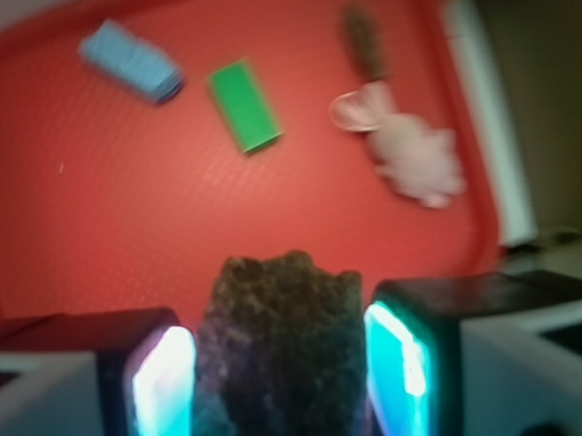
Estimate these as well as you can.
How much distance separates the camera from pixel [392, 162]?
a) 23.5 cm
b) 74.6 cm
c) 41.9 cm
a)
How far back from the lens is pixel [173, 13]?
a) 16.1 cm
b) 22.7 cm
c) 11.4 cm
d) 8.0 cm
b)
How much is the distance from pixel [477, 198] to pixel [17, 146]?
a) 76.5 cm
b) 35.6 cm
b)
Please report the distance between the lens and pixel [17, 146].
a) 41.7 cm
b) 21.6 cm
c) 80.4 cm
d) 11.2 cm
b)
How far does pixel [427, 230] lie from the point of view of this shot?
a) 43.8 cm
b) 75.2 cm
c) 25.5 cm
c)
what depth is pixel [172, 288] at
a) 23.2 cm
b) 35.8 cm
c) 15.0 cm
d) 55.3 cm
a)
